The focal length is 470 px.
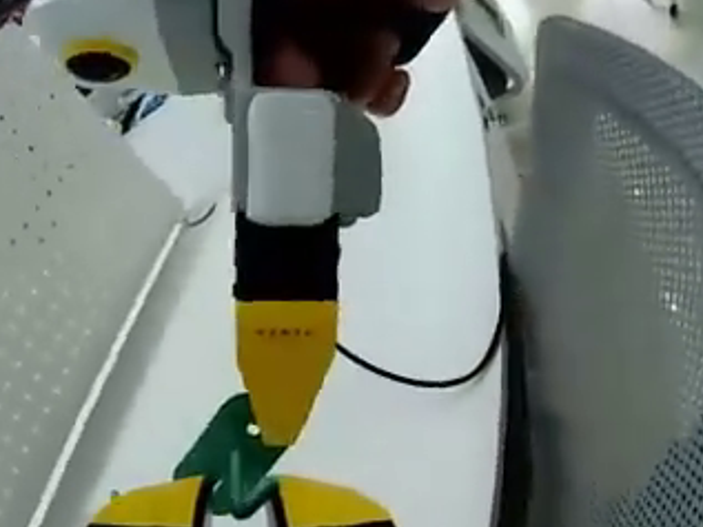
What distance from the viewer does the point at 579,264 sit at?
0.23 m

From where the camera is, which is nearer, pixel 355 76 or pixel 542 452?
pixel 355 76

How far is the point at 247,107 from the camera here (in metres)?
0.10

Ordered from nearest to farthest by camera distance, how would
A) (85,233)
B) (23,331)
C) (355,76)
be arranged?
1. (355,76)
2. (23,331)
3. (85,233)

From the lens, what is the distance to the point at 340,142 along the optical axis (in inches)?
4.24

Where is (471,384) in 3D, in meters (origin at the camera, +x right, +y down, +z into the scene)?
(0.077, 0.073, 0.279)

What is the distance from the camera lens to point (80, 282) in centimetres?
46.2

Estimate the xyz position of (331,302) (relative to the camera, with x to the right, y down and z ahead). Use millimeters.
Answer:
(-5, 9, 113)

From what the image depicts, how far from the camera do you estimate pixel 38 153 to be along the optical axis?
43.3 centimetres

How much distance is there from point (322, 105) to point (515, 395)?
0.820 ft

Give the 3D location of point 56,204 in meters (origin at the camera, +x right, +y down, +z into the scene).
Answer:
(-0.327, -0.068, 0.448)

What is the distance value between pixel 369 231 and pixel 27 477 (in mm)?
419

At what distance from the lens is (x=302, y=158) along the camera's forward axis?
0.10 metres

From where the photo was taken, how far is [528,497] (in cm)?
24.7

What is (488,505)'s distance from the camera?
0.22 meters

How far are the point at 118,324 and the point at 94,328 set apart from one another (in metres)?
0.04

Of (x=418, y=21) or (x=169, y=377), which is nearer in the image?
(x=418, y=21)

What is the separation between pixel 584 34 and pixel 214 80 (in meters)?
0.16

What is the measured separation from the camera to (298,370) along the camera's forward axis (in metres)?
0.12

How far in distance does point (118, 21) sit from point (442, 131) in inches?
15.53

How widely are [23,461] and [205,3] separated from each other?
46.4 cm

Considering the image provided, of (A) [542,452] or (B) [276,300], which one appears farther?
(A) [542,452]

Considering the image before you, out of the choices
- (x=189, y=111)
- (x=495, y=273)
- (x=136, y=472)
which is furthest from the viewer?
(x=189, y=111)
